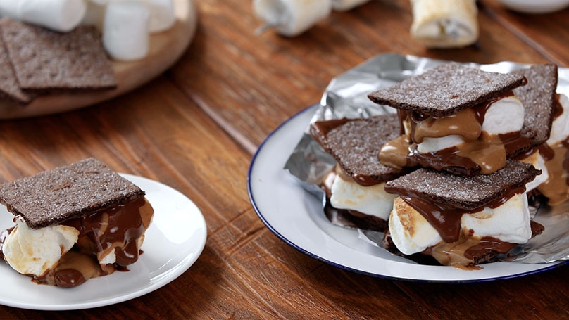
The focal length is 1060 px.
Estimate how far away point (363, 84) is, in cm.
62.8
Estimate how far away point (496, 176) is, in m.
0.50
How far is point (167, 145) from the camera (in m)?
0.62
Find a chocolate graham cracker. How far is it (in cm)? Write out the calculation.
Pixel: (446, 90)
Edges: (370, 98), (524, 80)
Size in pixels = sqrt((524 - 370)**2 + (98 - 80)**2) = 155 px
Physical size ~ 7.4 cm
Depth = focal length * physical size / size in pixels = 1060 * 7.4 / 155 = 50.6 cm
